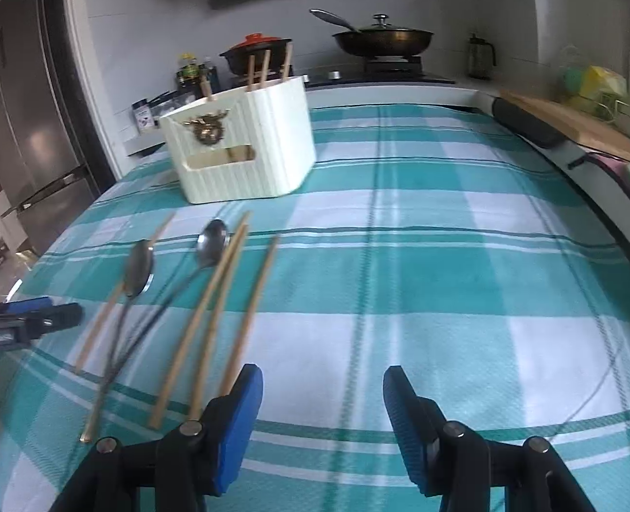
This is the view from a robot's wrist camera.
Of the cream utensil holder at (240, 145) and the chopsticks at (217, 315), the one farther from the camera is the cream utensil holder.
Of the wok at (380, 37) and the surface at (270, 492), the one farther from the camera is the wok at (380, 37).
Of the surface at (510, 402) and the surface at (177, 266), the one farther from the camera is the surface at (177, 266).
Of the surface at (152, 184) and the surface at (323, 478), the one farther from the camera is the surface at (152, 184).
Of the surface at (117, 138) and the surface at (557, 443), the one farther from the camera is the surface at (117, 138).
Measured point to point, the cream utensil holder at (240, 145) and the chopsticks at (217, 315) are 19.0 cm apart.
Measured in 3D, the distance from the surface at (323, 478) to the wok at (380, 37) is 95.7 cm.
